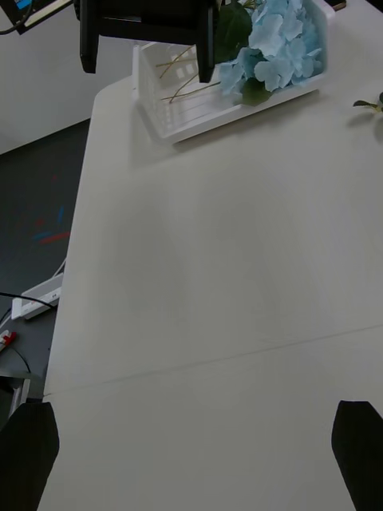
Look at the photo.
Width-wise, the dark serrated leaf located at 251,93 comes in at 51 mm.
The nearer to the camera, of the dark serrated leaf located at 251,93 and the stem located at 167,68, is the dark serrated leaf.
